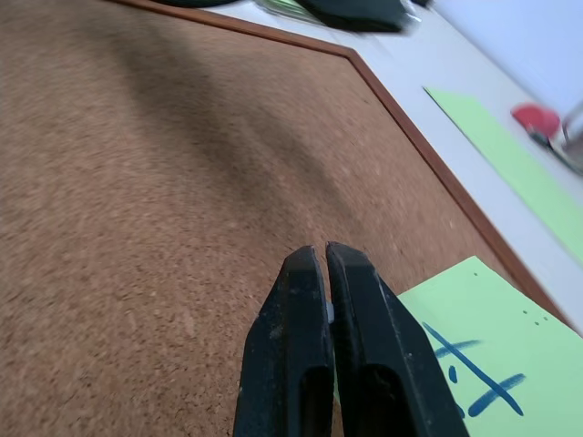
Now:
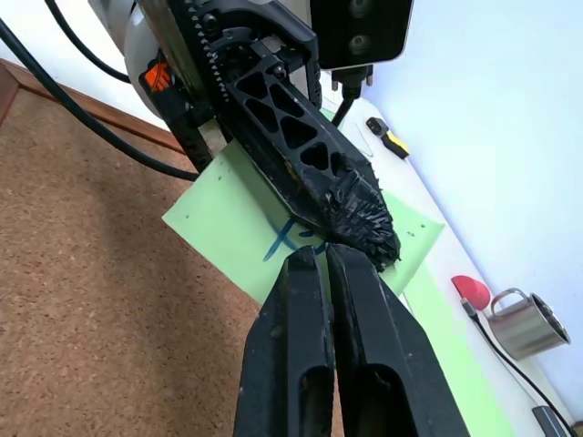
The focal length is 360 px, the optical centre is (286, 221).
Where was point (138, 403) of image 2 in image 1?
[201, 237]
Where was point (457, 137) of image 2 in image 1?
out of view
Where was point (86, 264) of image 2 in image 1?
[105, 120]
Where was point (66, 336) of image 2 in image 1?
[105, 183]
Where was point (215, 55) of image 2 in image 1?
out of view
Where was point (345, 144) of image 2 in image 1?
out of view
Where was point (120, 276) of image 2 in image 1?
[146, 128]
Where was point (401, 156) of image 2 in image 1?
[425, 3]
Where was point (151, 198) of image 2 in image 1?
[157, 58]
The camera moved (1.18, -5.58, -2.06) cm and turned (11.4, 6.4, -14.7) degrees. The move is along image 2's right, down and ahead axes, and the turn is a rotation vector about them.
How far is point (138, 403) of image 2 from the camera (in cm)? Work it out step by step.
Match in image 1: (201, 237)
Lens distortion: small
With the camera's turn undone = (201, 237) rotated by (-11.4, -6.4, 14.7) degrees = (144, 282)
Shift in y = 282 − 403 = -121 px
Pixels from centre = 282 − 221 = 61 px
Depth = (focal length × move down − pixels from centre × move ahead) / shift = (360 × (-5.58) − 61 × (-2.06)) / (-121) = (-2008.8 − (-125.66)) / (-121) = -1883.14 / (-121) = 15.6 cm
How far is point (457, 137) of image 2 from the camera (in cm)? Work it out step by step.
Match in image 1: out of view, so can't triangulate
Estimated depth ≈ 72.0 cm
